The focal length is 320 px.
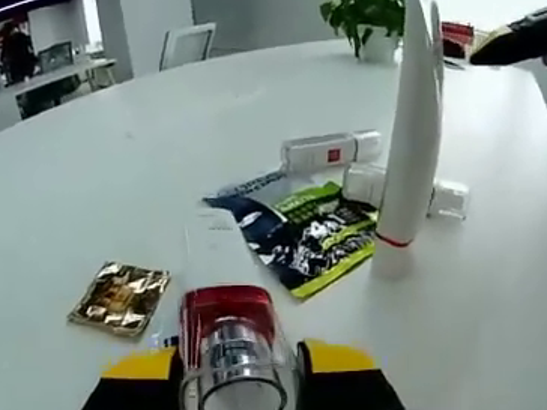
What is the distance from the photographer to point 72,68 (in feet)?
6.958

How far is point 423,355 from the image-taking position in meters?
0.161

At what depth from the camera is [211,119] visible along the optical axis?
51.1cm

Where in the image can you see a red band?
(221, 296)

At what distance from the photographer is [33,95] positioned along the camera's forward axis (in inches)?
95.91

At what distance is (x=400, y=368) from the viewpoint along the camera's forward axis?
0.512 ft

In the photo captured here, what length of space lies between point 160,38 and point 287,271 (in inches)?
115.03

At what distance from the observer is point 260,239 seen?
25.0 cm

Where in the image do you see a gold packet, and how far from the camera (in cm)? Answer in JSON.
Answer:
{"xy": [119, 295], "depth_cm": 20.5}

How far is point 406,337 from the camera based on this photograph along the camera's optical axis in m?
0.173

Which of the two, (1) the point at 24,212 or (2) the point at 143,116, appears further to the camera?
(2) the point at 143,116

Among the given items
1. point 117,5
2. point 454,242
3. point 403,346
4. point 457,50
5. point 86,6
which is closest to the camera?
point 403,346

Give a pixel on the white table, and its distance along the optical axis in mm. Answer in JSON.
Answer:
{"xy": [20, 230], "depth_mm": 270}

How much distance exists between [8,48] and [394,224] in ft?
14.260

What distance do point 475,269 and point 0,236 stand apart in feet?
1.542

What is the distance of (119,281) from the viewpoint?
216 millimetres

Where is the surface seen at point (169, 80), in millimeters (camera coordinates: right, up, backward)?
(-305, 373, -859)

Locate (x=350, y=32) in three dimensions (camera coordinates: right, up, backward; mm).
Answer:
(271, 569, -926)

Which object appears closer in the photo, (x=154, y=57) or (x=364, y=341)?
(x=364, y=341)

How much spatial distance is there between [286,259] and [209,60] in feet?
3.633
